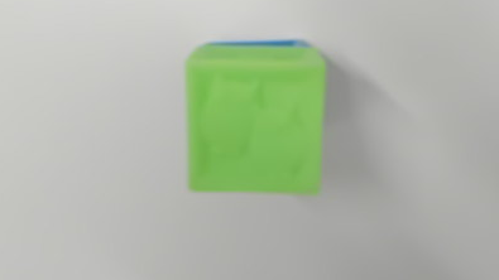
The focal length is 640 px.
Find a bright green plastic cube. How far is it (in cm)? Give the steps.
Position in the image: (254, 93)
Opposite edges: (188, 117), (322, 117)
Size in the image = 322 - 188 = 134 px
True size ≈ 5.3 cm
Depth = focal length × true size / size in the image = 640 × 5.3 / 134 = 25.3 cm
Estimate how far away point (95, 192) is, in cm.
36.9
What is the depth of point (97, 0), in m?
0.339
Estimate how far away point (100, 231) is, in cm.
37.5
